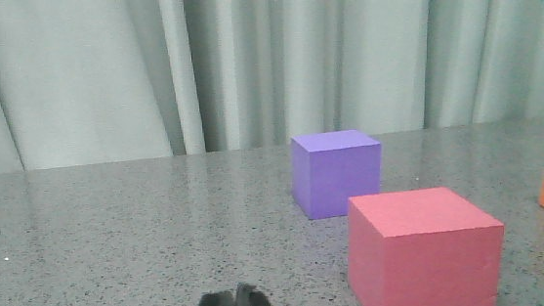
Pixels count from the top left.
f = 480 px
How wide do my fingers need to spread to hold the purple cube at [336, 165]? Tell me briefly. About 77 millimetres.
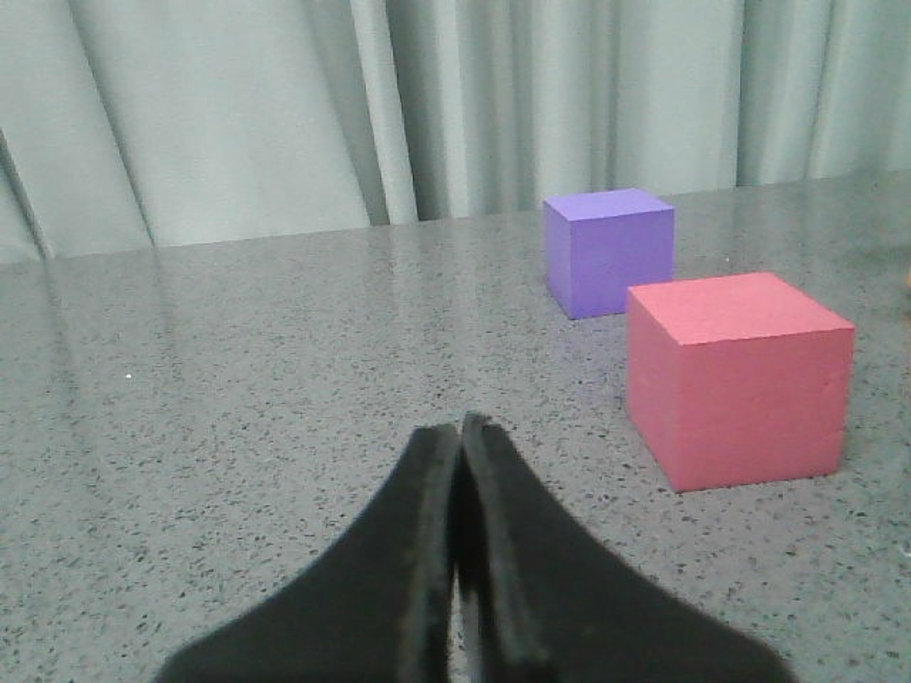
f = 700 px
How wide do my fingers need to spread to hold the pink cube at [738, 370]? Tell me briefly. About 83 millimetres.
